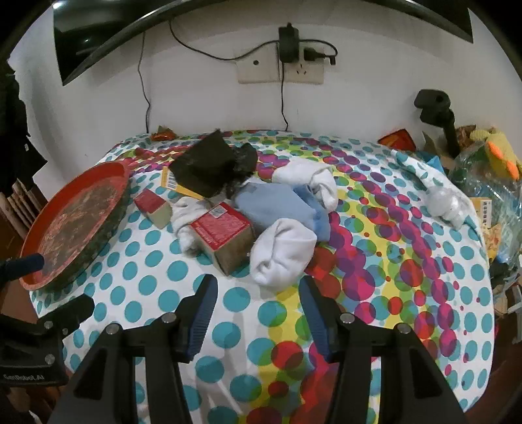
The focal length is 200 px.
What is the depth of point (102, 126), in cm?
46.9
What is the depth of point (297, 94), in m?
0.332
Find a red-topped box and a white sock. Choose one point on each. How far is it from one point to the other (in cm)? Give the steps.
Red-topped box: at (224, 235), depth ≈ 16.6 cm
White sock: at (282, 258), depth ≈ 14.8 cm
Gap in the image plane ≈ 4.8 cm
Depth gap = 16.6 − 14.8 = 1.8 cm
Total distance = √(gap in the image plane² + depth gap²) = √(4.8² + 1.8²) = 5.1 cm
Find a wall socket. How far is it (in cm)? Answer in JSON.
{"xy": [294, 75], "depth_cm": 29.8}
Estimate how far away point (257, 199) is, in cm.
18.8
